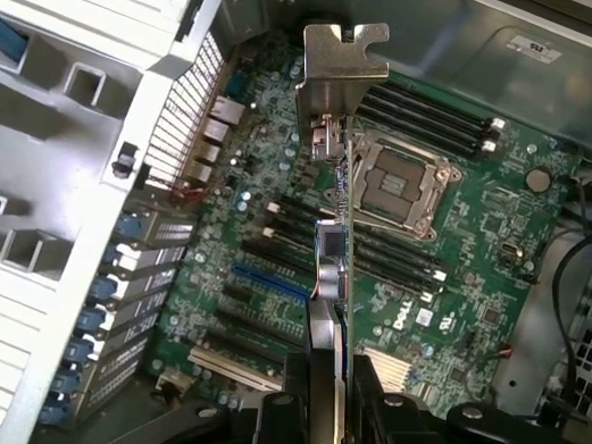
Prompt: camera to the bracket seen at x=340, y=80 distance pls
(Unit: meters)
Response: 0.135 m

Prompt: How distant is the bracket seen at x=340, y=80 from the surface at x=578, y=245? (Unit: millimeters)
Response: 290 mm

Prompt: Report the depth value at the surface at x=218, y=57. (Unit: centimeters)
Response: 33.6 cm

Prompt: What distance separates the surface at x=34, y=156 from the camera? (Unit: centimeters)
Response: 40.7 cm

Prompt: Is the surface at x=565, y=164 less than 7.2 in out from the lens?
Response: No

